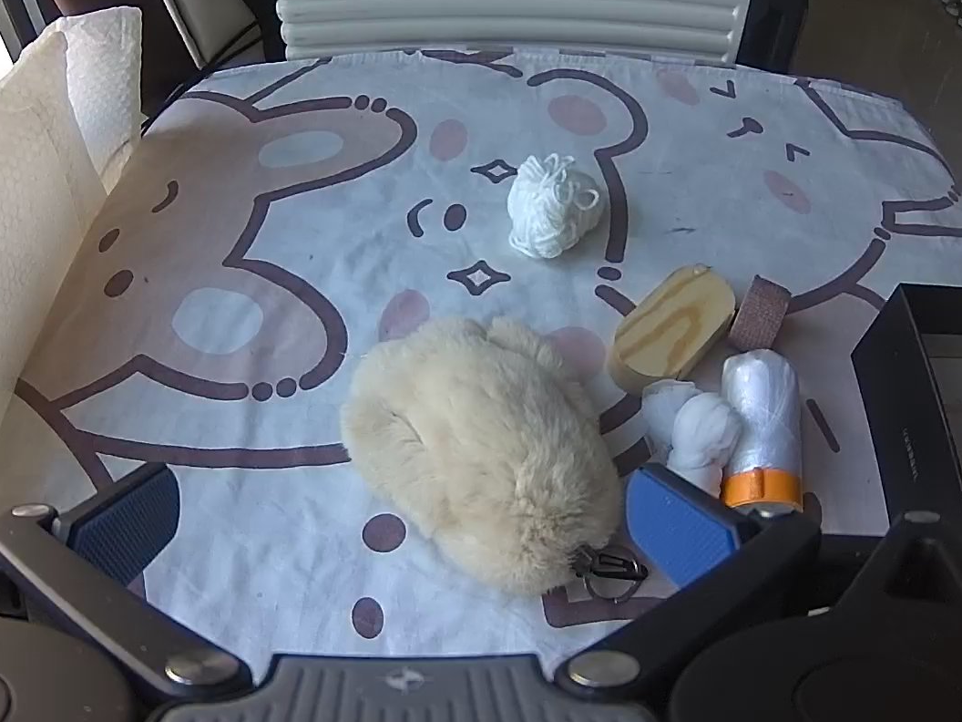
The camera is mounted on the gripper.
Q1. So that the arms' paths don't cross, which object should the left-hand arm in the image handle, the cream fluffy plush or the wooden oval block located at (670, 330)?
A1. the cream fluffy plush

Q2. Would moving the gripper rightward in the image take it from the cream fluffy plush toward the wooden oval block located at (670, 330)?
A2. yes

